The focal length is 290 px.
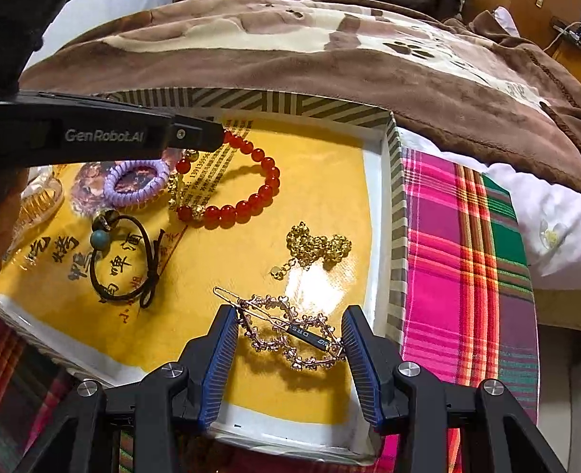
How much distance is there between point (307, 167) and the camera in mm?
210

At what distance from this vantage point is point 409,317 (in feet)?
0.48

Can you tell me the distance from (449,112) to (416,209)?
13.69 inches

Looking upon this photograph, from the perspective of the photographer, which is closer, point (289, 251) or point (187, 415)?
point (187, 415)

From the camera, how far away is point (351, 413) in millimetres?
114

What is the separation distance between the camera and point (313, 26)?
25.41 inches

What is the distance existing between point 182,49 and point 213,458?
0.68m

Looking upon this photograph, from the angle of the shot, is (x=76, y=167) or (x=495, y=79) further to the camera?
(x=495, y=79)

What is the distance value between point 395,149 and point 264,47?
490mm

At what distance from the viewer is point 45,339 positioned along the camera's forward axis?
0.399 feet

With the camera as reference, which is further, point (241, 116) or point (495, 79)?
point (495, 79)

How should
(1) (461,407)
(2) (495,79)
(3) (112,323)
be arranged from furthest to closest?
1. (2) (495,79)
2. (3) (112,323)
3. (1) (461,407)

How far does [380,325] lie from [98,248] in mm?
167

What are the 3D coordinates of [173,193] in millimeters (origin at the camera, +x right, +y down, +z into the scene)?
(-79, -29, 187)

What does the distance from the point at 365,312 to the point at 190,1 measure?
96.7 cm

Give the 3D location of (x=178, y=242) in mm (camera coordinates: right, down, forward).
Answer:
(-67, 4, 166)

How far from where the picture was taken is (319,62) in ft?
1.52

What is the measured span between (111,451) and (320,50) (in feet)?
2.10

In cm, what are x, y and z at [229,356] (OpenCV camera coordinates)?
(-2.3, 4.4, 10.0)

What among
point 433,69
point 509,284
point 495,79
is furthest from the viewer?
point 495,79

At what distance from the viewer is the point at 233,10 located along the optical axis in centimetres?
71.1

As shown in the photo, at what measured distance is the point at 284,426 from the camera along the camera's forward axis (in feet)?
0.36

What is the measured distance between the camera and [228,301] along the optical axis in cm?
14.6
